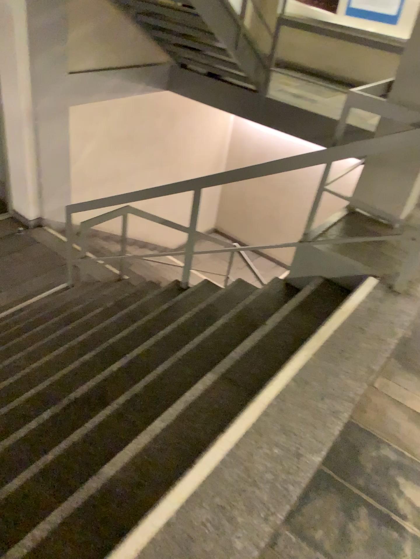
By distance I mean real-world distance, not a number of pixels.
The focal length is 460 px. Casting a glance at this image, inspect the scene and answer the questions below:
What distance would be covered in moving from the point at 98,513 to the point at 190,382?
2.61 ft

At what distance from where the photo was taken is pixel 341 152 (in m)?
2.51

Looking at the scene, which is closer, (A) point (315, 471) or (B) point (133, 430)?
(A) point (315, 471)

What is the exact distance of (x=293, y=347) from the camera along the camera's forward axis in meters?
2.28

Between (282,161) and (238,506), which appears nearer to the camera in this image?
(238,506)

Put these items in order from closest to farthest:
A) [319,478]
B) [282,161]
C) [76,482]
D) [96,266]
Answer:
[319,478] → [76,482] → [282,161] → [96,266]

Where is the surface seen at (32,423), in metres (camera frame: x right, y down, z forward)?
(-0.83, 0.71, 2.17)

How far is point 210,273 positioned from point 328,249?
45.0 inches

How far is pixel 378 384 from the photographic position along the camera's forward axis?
1.99 meters

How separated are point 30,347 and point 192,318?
3.97 feet

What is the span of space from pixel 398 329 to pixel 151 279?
236cm

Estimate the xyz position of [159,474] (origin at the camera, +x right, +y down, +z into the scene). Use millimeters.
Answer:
(-180, 729, 1677)

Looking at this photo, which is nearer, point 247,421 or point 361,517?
point 361,517

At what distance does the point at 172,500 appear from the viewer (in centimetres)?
143

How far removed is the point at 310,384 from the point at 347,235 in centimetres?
145

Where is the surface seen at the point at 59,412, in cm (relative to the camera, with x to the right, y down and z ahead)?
(-73, 68, 224)

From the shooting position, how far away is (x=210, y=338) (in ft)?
8.48

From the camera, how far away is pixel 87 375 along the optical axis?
2.56m

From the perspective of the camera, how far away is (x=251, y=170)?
2922 millimetres

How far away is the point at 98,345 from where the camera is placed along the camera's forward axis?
2.91 m

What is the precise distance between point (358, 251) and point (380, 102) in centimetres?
91

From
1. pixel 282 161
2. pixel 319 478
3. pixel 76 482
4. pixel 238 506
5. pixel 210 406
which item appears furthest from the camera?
pixel 282 161

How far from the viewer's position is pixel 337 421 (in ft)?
5.88
